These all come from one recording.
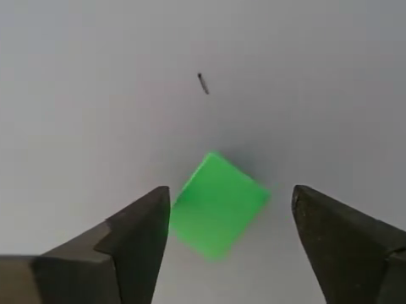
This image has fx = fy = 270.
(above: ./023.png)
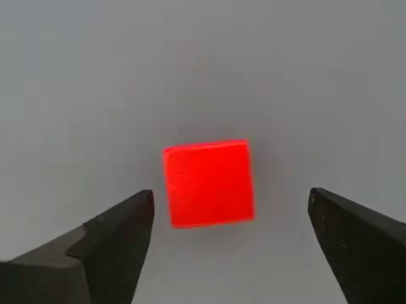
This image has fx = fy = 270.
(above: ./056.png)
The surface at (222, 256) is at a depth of 0.128m.
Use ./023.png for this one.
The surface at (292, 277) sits 0.128m from the camera.
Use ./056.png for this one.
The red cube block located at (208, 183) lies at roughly 0.101m from the camera.
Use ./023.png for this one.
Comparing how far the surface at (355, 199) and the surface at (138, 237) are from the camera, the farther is the surface at (355, 199).
